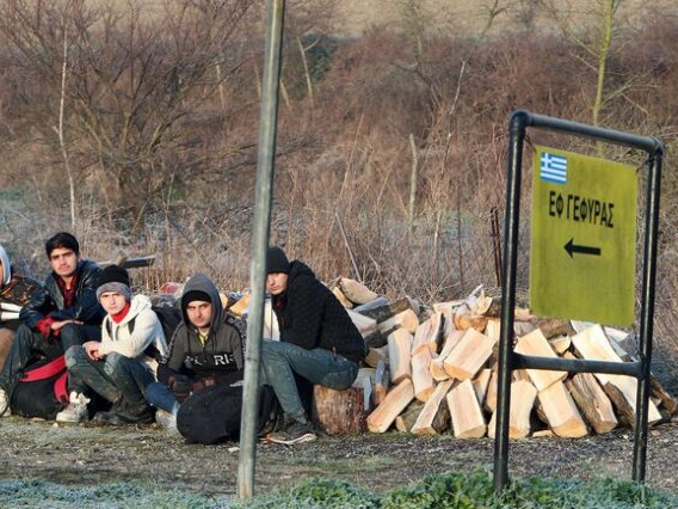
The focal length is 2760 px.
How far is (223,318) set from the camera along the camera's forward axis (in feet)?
59.7

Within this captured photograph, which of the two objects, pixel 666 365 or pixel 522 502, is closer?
pixel 522 502

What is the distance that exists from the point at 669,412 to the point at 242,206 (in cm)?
2217

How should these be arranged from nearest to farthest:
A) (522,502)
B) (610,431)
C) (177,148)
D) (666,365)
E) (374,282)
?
(522,502) → (610,431) → (666,365) → (374,282) → (177,148)

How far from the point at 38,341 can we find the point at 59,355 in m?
0.18

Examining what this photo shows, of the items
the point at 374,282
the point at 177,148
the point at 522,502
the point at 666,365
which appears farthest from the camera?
the point at 177,148

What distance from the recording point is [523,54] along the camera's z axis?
70.4 m

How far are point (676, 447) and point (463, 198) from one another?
14.8 metres

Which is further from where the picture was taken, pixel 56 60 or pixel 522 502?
pixel 56 60

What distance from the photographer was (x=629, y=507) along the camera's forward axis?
35.3 ft

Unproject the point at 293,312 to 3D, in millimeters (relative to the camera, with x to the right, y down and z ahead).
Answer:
(-302, 380, 18155)

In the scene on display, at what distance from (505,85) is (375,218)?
3578 cm

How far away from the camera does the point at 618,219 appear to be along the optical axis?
37.6ft

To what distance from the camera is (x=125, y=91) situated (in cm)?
4617

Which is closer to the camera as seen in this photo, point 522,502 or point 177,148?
point 522,502

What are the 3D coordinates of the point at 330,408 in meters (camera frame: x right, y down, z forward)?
(-0.06, 1.00, 17.94)

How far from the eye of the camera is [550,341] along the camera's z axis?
19.3m

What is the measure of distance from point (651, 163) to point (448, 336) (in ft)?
26.3

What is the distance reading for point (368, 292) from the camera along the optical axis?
22595 mm

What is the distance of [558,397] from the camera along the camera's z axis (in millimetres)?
18100

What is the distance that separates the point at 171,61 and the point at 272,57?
3737 cm

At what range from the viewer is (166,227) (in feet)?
102

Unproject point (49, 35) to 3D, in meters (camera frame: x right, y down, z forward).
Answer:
(-4.82, -3.65, 46.04)
